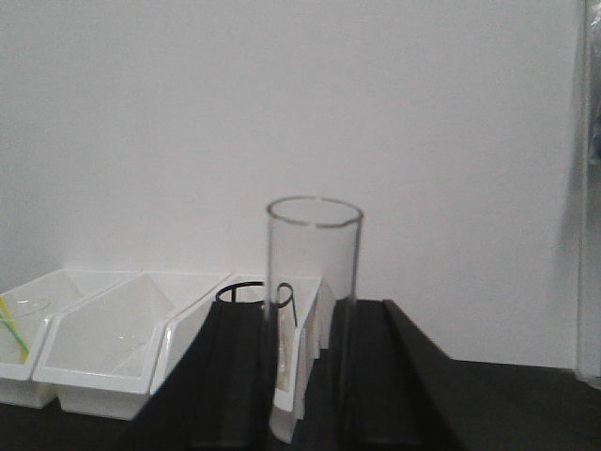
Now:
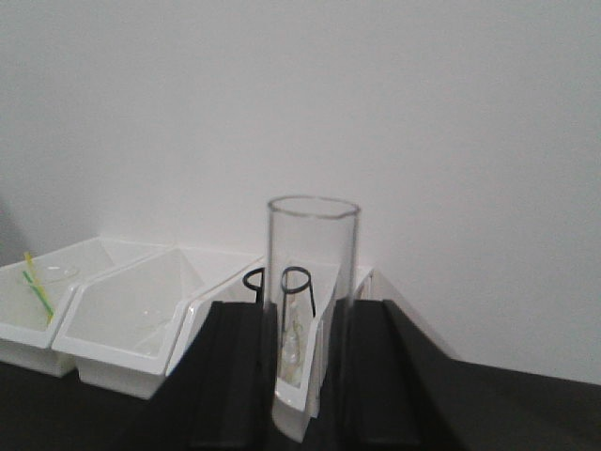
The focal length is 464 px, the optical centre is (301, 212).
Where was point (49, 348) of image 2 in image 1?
[29, 379]
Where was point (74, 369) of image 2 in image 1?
[55, 399]
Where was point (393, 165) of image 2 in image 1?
[346, 183]
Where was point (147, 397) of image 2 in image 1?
[130, 418]
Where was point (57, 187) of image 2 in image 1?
[19, 222]
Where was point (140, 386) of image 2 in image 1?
[123, 408]
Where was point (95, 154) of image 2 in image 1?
[57, 187]
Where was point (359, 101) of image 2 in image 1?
[311, 127]
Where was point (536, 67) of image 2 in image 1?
[461, 93]
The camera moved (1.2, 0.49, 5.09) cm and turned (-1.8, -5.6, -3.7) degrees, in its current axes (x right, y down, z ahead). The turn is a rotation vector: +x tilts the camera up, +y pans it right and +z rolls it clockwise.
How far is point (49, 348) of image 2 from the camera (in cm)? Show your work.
Same point in image 1: (29, 379)
Lens distortion: small
With the camera's turn undone = (29, 379) rotated by (1.8, 5.6, 3.7) degrees = (80, 339)
Disparity in x = 80 - 49 = 31 px
Pixels from centre = 80 - 301 = -221 px
Depth = (focal length * move right - pixels from centre * move ahead) / disparity = (464 * 1.2 - (-221) * 5.09) / 31 = (556.8 - (-1124.89)) / 31 = 1681.69 / 31 = 54.2 cm
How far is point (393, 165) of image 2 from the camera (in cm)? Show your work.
Same point in image 1: (346, 183)
Lens distortion: small
With the camera's turn undone = (346, 183) rotated by (1.8, 5.6, 3.7) degrees = (395, 172)
Disparity in y = 172 - 165 = 7 px, too small to triangulate
Depth by eye ~ 58.4 cm
